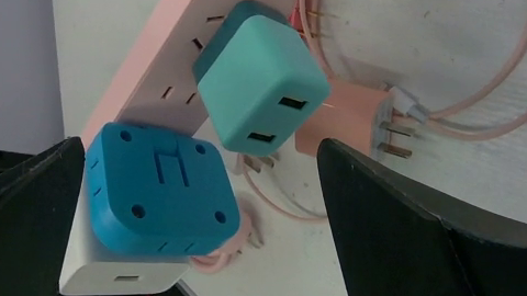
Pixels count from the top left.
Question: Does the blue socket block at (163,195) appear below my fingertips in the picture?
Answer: Yes.

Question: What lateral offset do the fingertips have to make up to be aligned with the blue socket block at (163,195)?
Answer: 0.015 m left.

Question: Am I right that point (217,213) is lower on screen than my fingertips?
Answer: Yes.

